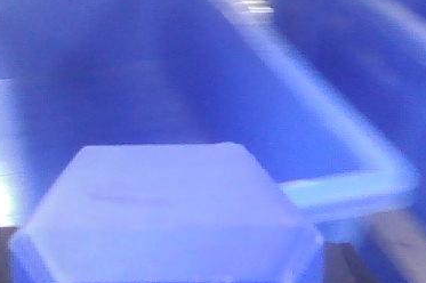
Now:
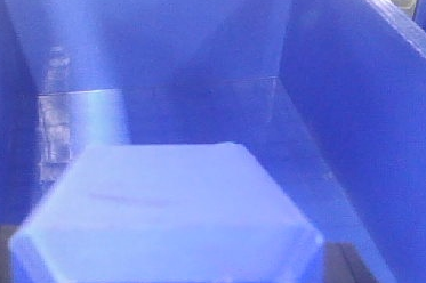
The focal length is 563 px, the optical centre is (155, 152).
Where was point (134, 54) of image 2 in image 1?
[19, 46]
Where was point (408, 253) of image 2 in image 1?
hidden
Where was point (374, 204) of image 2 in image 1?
hidden
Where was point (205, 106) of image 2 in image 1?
[87, 92]
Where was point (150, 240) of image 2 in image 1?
moved
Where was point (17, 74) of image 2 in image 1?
out of view
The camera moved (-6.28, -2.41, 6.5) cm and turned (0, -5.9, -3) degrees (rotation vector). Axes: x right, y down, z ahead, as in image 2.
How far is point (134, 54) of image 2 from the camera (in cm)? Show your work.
In image 1: (19, 46)
Lens distortion: small
Without the rotation = (19, 46) rotated by (0, 5.9, 3) degrees = (85, 43)
Disparity in x = 85 - 134 = -49 px
Pixels from centre = 85 - 155 = -70 px
Depth = (focal length * move right - pixels from centre * move ahead) / disparity = (563 * (-6.28) - (-70) * 6.5) / (-49) = (-3535.64 - (-455)) / (-49) = -3080.64 / (-49) = 62.9 cm
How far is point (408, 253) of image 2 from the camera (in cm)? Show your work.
In image 1: hidden, so can't triangulate
Depth ≈ 42.0 cm
